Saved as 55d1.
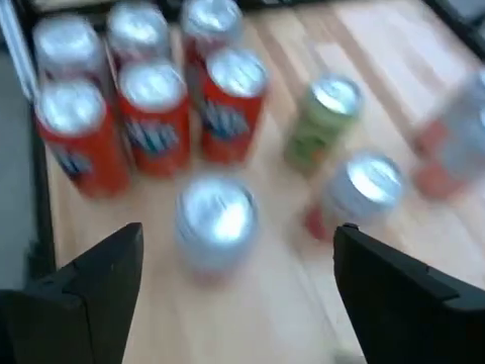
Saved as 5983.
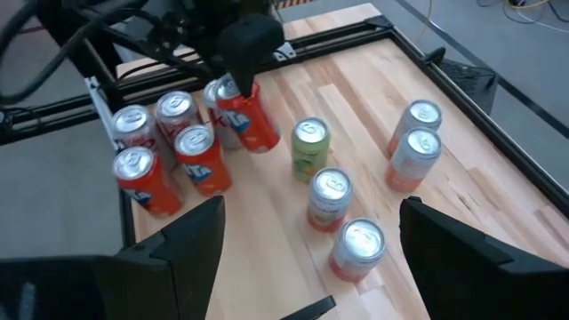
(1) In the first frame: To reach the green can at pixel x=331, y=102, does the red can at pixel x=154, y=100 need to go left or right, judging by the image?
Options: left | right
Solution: right
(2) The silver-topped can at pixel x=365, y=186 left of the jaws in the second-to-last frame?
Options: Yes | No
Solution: No
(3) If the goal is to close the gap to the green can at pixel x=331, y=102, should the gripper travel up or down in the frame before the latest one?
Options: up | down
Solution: up
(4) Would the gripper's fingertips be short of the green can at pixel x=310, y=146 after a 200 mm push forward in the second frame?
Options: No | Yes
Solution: Yes
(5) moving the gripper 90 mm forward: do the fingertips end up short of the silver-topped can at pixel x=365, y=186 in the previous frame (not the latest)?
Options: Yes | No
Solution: Yes
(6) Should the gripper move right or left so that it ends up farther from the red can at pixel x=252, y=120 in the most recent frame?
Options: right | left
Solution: right
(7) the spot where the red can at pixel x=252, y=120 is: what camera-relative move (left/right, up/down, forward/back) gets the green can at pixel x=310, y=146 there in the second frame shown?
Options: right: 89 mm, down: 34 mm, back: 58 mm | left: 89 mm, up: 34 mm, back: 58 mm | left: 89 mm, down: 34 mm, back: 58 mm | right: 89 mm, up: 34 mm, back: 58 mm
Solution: left: 89 mm, up: 34 mm, back: 58 mm
